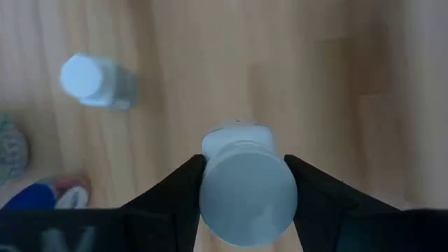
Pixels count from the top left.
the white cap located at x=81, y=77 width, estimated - 4.0 cm
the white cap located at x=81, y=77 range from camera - 20.7 cm
